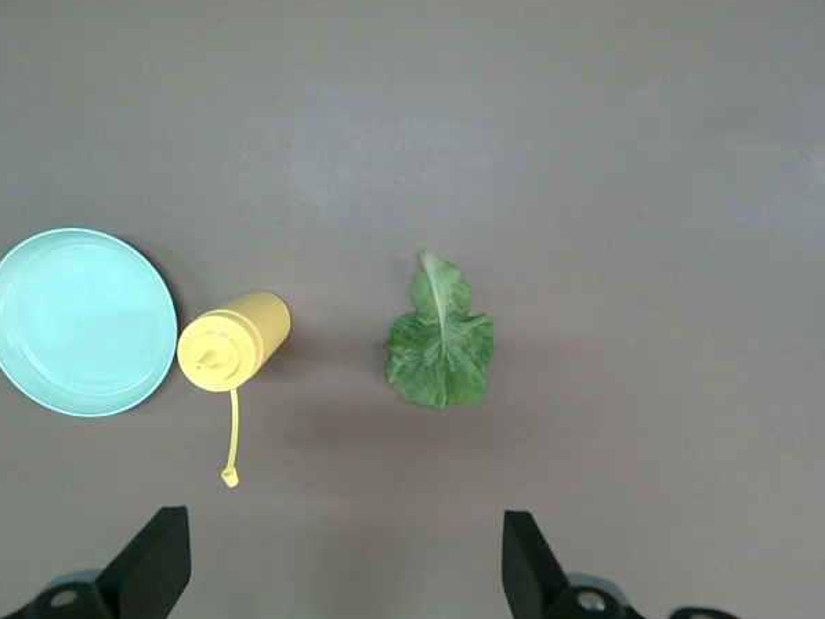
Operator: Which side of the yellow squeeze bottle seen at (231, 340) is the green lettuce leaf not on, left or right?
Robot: left
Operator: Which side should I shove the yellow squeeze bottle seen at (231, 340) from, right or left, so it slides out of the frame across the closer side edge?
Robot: right
